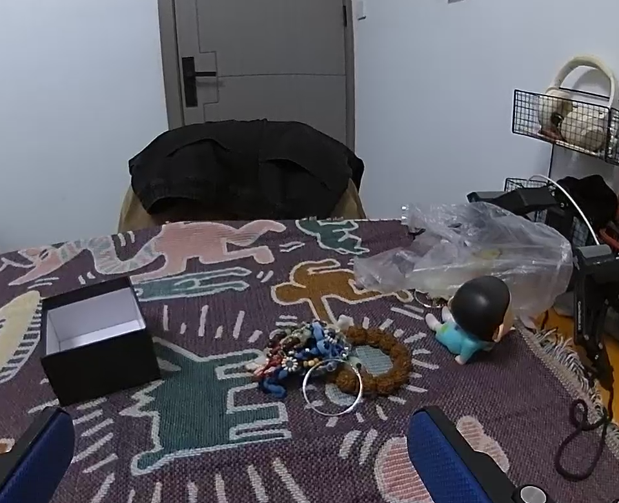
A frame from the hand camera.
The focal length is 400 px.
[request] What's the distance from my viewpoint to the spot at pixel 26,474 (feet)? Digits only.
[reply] 0.2
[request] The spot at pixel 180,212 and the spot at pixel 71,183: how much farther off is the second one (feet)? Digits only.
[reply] 2.7
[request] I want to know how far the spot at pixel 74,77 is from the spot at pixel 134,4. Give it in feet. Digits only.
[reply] 1.4
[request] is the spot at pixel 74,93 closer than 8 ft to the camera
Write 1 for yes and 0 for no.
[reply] 1
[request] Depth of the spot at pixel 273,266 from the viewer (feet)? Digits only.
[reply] 1.8
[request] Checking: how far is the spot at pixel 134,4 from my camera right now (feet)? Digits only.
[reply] 4.6
